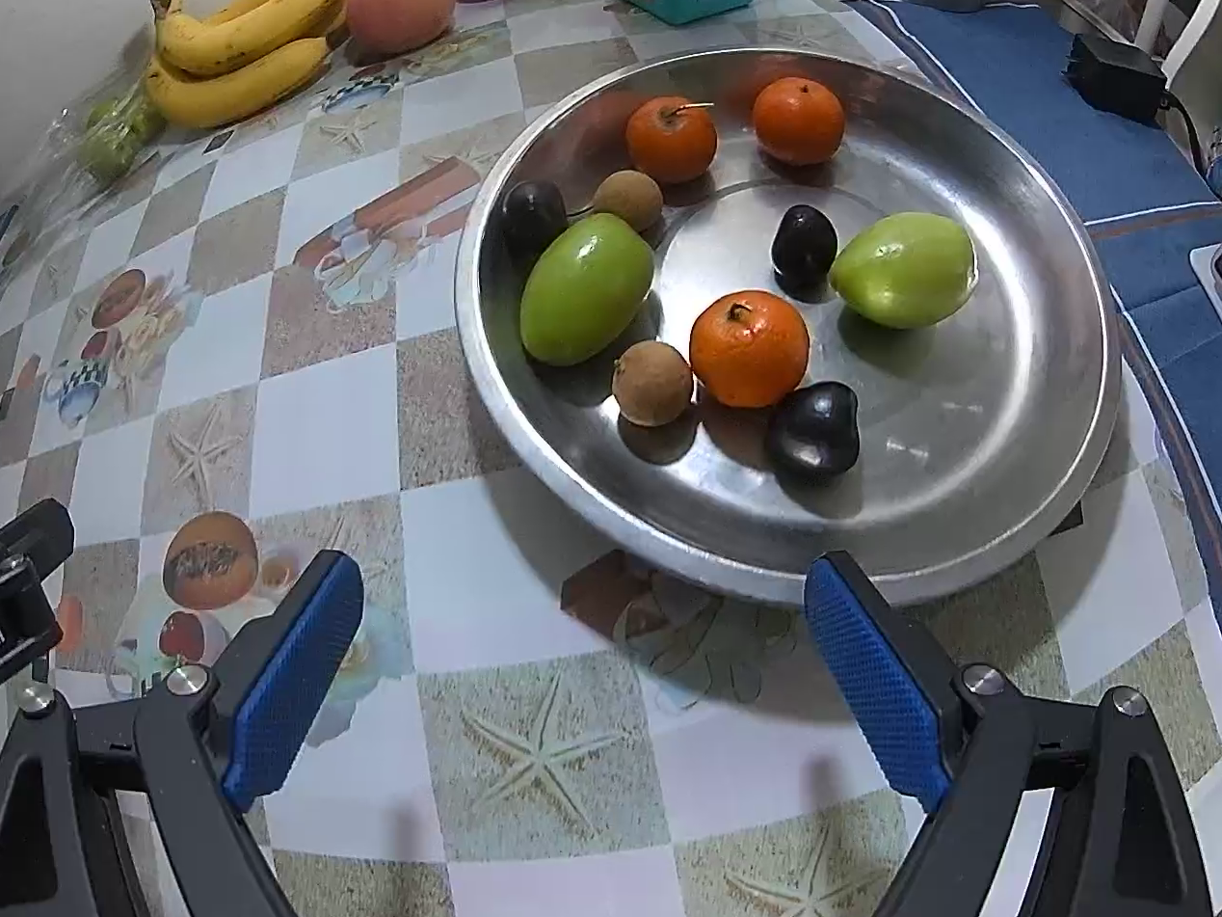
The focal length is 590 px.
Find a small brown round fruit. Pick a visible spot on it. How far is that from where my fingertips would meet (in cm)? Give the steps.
Where the fingertips would meet: pixel (583, 558), depth ≈ 12.9 cm
Small brown round fruit: pixel (654, 382), depth ≈ 17.3 cm
Ahead = object depth - fingertip depth = 17.3 - 12.9 = 4.4 cm
Right of the fingertips ≈ 2.1 cm
Down from the fingertips ≈ -4.0 cm
Distance = sqrt(ahead^2 + right^2 + down^2) = sqrt(4.4^2 + 2.1^2 + (-4.0)^2) = 6.3 cm
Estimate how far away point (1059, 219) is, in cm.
16.4
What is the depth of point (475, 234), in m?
0.195
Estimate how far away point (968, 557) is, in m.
0.122
